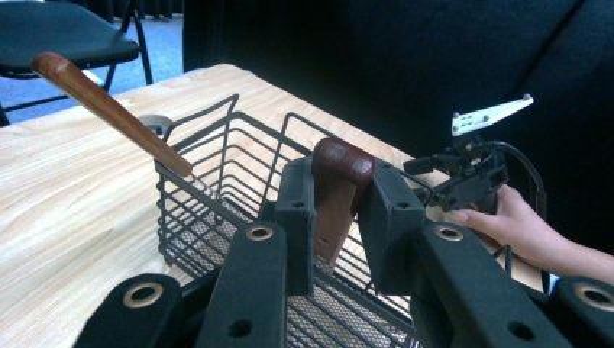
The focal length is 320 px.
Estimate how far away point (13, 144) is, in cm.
32.3
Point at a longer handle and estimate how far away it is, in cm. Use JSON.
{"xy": [109, 109], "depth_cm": 13.6}
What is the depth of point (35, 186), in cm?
29.3
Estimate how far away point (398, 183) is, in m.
0.088
